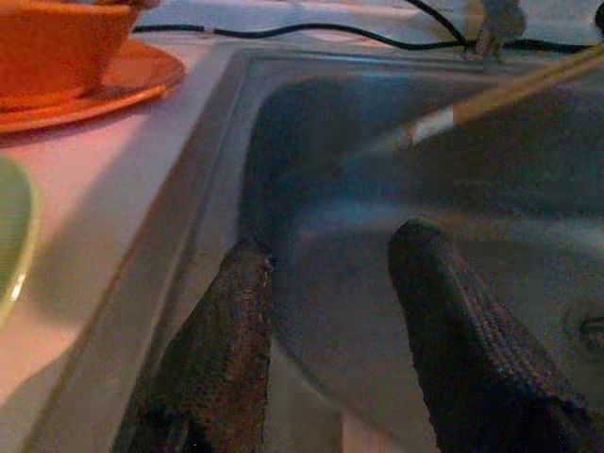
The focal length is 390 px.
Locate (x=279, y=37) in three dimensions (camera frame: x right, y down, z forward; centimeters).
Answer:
(-2.6, -21.0, 41.4)

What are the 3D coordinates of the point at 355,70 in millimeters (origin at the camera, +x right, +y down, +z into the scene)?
(50, -149, 356)

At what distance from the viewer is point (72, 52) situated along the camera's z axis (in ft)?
0.660

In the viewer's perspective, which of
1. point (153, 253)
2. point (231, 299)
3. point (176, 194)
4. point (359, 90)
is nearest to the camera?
point (231, 299)

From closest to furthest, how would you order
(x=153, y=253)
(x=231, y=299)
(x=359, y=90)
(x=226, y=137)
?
(x=231, y=299)
(x=153, y=253)
(x=226, y=137)
(x=359, y=90)

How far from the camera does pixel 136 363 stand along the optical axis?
0.102 meters

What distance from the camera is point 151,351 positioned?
106 millimetres

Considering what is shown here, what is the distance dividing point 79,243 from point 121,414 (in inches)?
3.02

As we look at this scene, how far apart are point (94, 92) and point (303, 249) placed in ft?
0.749

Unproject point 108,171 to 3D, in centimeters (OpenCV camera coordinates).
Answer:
(-9.7, -2.8, 18.7)

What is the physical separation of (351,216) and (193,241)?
0.971ft

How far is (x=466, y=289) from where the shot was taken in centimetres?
7.1

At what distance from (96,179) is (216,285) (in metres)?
0.136

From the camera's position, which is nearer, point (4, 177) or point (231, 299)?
point (231, 299)

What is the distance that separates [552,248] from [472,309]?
46.9cm

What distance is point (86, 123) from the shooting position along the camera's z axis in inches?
8.99

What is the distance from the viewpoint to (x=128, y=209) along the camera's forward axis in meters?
0.163

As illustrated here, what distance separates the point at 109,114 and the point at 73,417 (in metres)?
0.203

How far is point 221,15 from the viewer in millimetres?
402

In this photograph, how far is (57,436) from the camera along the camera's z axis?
8.6cm

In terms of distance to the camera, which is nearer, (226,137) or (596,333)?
(226,137)

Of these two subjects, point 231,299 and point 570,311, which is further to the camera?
point 570,311

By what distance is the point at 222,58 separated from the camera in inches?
13.78
